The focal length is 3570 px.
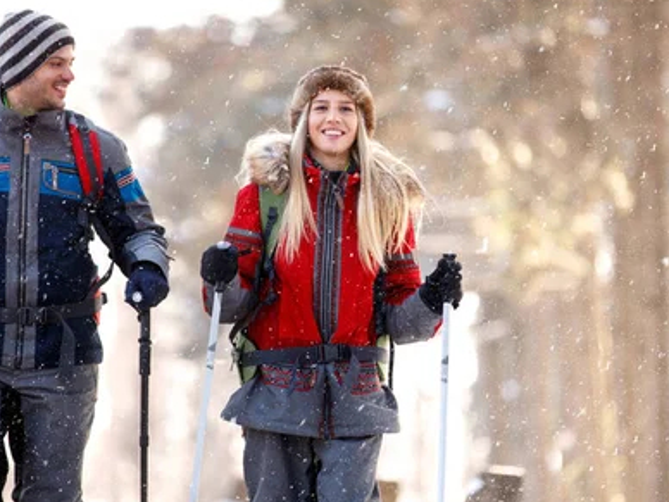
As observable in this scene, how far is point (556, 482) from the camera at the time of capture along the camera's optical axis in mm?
56330

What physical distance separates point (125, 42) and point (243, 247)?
3667cm

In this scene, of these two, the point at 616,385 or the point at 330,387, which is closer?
the point at 330,387

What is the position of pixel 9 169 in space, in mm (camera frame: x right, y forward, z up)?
(-1166, 12805, 291)

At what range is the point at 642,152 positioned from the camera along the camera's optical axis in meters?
42.6

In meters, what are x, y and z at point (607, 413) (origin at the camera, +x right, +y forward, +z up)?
(4.00, 52.16, -2.37)

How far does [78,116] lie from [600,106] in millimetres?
31009

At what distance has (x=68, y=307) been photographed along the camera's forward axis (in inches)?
503

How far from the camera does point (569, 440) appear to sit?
196 feet

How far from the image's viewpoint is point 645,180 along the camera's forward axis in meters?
42.3

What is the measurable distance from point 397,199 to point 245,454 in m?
1.18

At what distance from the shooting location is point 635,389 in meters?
44.7

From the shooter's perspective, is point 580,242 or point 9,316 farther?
point 580,242

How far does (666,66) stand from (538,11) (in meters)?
2.78

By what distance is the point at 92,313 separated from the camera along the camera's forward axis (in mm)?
13009

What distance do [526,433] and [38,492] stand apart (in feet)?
148

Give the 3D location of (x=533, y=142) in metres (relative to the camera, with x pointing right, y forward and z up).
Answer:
(2.52, 45.18, 1.38)

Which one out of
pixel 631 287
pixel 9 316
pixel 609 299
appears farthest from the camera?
pixel 609 299

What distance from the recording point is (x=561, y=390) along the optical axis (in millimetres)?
60440

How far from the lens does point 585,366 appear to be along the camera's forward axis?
175 feet

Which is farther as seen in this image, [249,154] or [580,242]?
[580,242]

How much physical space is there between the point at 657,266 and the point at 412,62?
3824 mm

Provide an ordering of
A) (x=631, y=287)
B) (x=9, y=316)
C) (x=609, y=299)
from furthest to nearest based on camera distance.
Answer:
(x=609, y=299), (x=631, y=287), (x=9, y=316)
